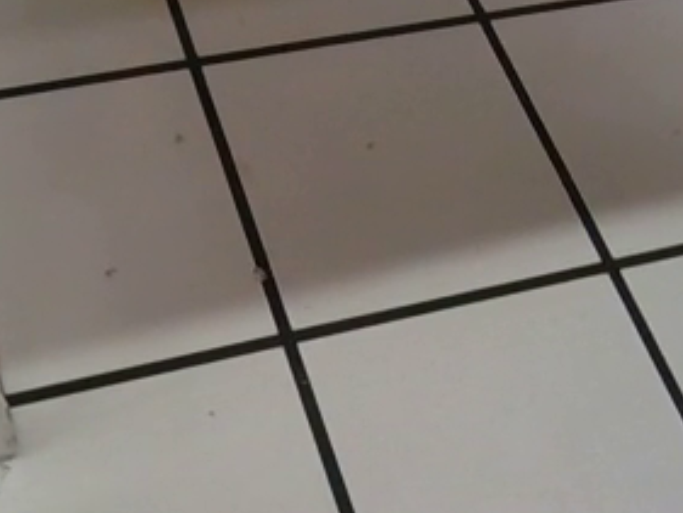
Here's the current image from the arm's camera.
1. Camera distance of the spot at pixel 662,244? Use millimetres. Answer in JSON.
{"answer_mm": 298}
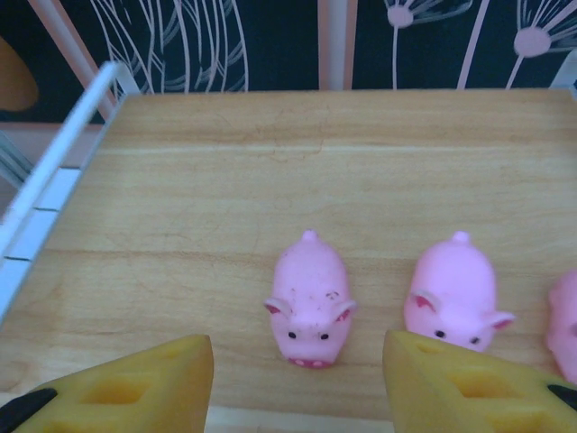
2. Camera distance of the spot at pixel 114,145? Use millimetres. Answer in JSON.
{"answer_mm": 221}
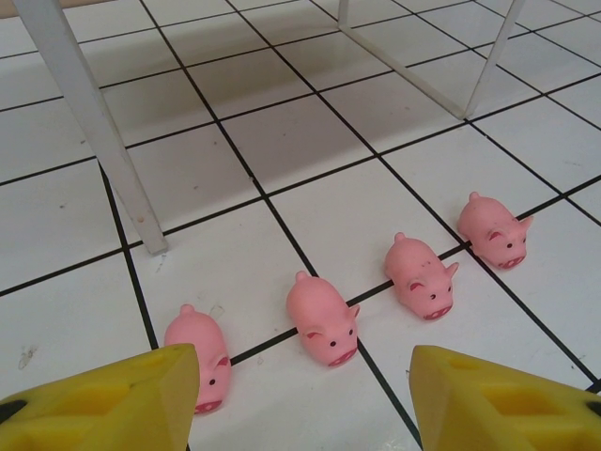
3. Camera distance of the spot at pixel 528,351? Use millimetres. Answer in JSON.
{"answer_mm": 203}
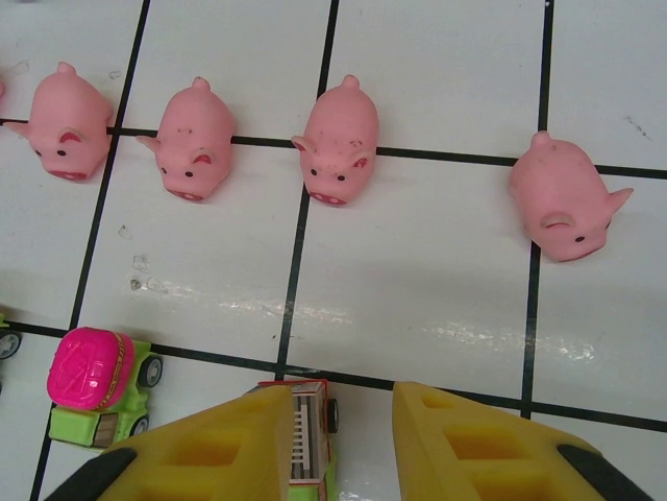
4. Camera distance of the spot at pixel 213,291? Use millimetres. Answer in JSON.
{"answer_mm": 184}
